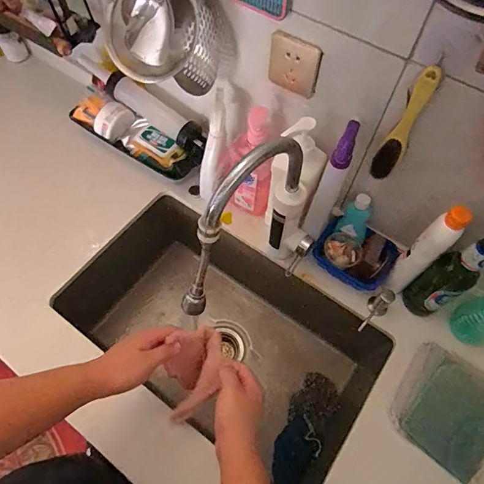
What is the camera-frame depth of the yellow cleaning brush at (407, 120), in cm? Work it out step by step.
Opposite edges: (437, 64), (376, 179)
Real span parallel to the image plane ≈ 18.8 cm
Apparent span = √((437 - 376)² + (179 - 64)²) = 130 px
Focal length ≈ 380 px
Distance from the camera = focal length · real span / apparent span = 380 · 18.8 / 130 = 55.0 cm
